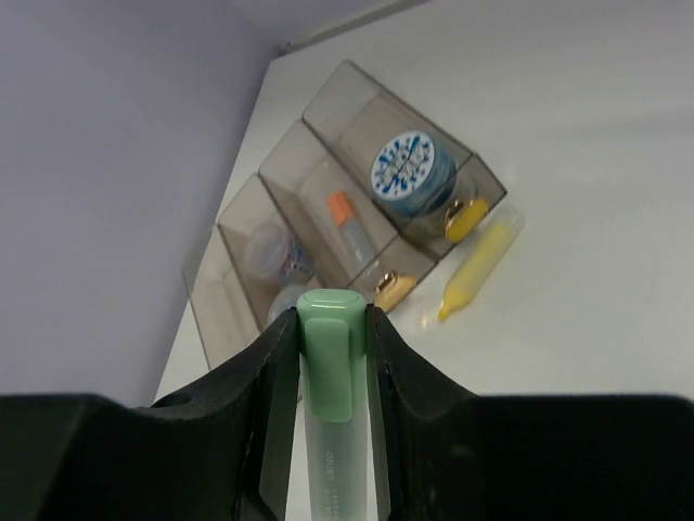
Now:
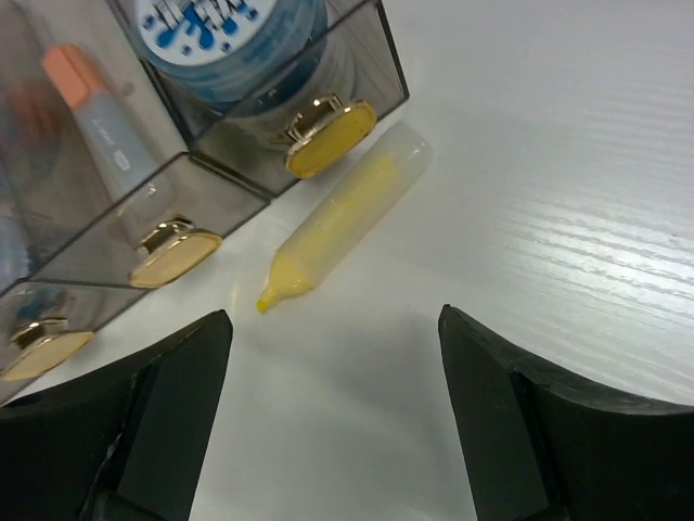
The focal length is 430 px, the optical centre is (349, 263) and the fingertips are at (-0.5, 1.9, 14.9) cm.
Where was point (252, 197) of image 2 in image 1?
[428, 260]
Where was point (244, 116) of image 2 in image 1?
[422, 216]
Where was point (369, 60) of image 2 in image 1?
[481, 179]
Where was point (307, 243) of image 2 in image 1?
[462, 276]
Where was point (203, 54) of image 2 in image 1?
[402, 193]
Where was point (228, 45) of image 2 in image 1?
[413, 187]
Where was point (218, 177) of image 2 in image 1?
[412, 250]
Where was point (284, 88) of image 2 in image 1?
[440, 200]
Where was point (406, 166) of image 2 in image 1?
[511, 227]
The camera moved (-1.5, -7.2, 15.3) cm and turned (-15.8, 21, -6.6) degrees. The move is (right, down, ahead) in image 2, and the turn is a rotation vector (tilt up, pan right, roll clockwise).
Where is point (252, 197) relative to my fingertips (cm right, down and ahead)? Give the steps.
Match in image 1: (428, 260)
Lens distortion: small
With the camera's turn undone = (428, 260) rotated by (15.8, -21, 6.6) degrees = (275, 137)
Parallax in y = 137 − 197 = -60 px
Pixels from centre = 137 − 263 = -126 px
Depth = (focal length × move down − pixels from centre × move ahead) ÷ parallax = (430 × (-7.2) − (-126) × 15.3) ÷ (-60) = (-3096 − (-1927.8)) ÷ (-60) = -1168.2 ÷ (-60) = 19.5 cm
Right of the camera = (x − centre x) × depth ÷ focal length = (252 − 349) × 19.5 ÷ 430 = -4.4 cm
Down from the camera = (y − centre y) × depth ÷ focal length = (197 − 263) × 19.5 ÷ 430 = -3.0 cm
From the fingertips = (right, down, depth) − fingertips = (-4.4, -3.0, 19.5) − (-0.5, 1.9, 14.9) = (-3.9, -4.9, 4.6) cm
Between the fingers? no
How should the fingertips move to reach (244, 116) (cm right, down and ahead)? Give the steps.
Match in image 1: (422, 216)
Lens distortion: small, but the parallax is too slight for a reliable depth
Estimated depth ≈ 15.3 cm
Right of the camera = (x − centre x) × depth ÷ focal length = (244 − 349) × 15.3 ÷ 430 = -3.7 cm
Down from the camera = (y − centre y) × depth ÷ focal length = (116 − 263) × 15.3 ÷ 430 = -5.2 cm
From the fingertips = (right, down, depth) − fingertips = (-3.7, -5.2, 15.3) − (-0.5, 1.9, 14.9) = (-3.2, -7.1, 0.4) cm
Between the fingers? no
